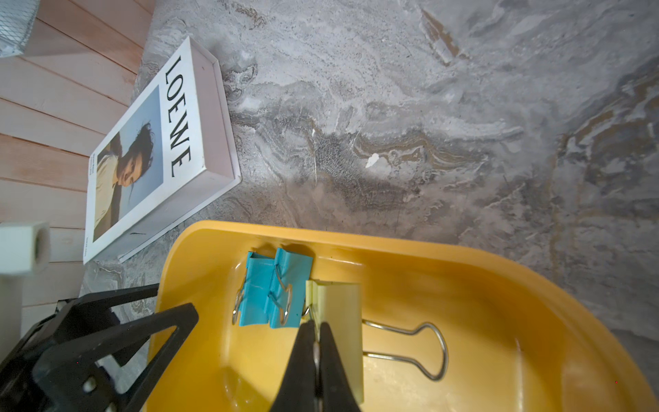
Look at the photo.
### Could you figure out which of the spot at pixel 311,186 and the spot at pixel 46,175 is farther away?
the spot at pixel 46,175

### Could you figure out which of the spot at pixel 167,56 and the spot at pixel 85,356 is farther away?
the spot at pixel 167,56

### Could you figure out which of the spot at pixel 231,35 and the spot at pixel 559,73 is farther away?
the spot at pixel 231,35

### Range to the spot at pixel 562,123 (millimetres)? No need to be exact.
127 mm

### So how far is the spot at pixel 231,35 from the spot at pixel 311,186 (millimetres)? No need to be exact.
235 mm

